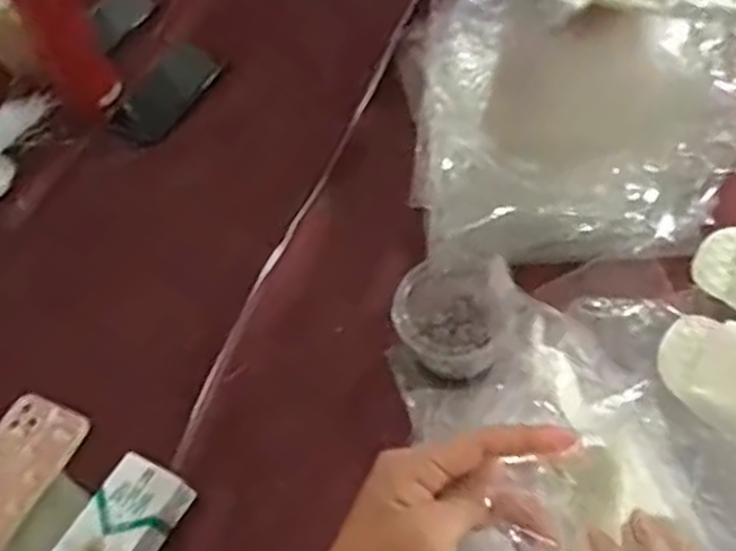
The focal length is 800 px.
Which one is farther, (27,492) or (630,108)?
(630,108)

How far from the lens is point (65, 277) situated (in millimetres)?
929

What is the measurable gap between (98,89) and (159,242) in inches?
8.90

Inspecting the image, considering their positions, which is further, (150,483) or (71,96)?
(71,96)

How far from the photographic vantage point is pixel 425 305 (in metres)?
0.773

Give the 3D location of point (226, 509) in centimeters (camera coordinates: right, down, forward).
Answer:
(-12.6, 21.6, 75.5)

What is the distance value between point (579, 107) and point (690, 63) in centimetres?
15.1

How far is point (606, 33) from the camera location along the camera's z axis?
100.9 cm

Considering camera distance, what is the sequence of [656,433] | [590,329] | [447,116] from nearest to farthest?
1. [656,433]
2. [590,329]
3. [447,116]

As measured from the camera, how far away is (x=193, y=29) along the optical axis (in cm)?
110.7

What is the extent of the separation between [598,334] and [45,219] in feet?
2.042

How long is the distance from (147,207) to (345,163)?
23.1 centimetres

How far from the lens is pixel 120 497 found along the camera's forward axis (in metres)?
0.737

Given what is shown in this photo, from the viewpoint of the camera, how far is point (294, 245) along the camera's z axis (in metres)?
0.881

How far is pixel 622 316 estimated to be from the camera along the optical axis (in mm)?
787

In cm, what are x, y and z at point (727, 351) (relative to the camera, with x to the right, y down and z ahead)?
(34.0, 7.2, 71.8)

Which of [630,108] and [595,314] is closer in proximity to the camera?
[595,314]

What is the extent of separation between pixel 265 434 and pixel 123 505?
133 mm

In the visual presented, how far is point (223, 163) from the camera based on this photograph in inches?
38.71

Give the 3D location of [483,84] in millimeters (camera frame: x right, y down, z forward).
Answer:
(142, -231, 971)

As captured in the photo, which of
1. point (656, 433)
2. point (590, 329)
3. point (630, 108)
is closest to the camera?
point (656, 433)

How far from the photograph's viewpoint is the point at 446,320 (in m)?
0.775

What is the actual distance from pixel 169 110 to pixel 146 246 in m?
0.182
